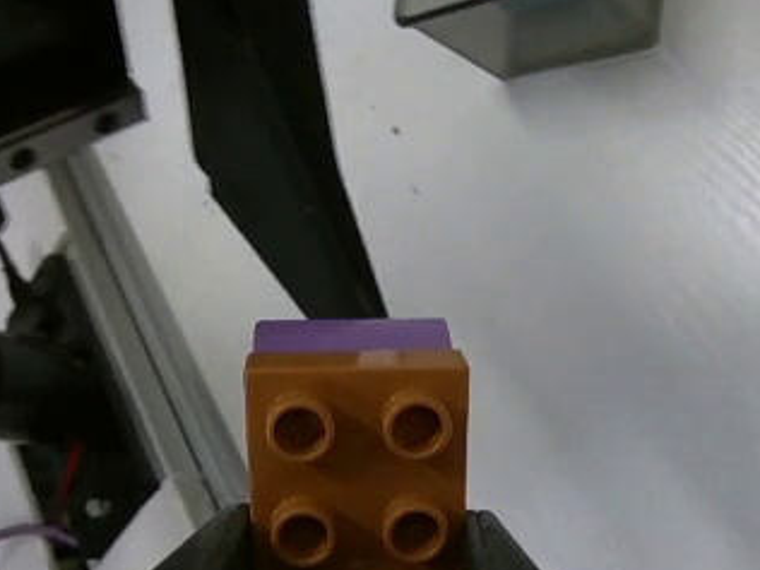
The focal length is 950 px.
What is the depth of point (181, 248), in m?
0.53
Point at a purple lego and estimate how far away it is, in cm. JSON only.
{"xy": [393, 330], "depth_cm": 14.8}
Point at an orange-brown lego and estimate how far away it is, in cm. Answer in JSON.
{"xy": [357, 436], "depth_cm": 13.3}
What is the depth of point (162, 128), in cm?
56.1
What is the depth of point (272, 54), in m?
0.16
